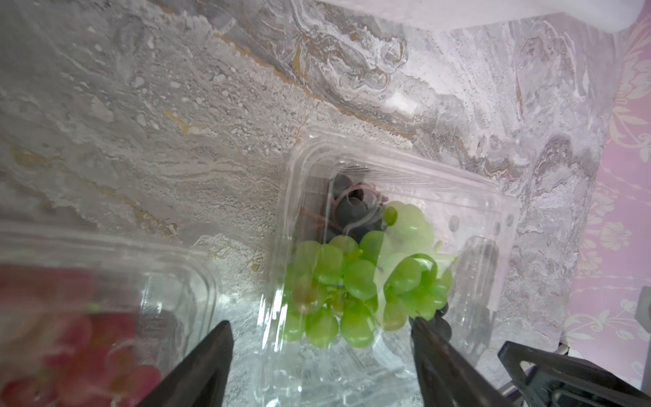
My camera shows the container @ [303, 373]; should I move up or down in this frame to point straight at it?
down
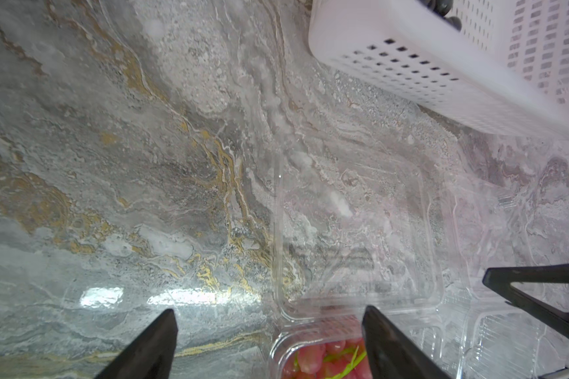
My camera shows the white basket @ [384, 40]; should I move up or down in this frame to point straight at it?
up
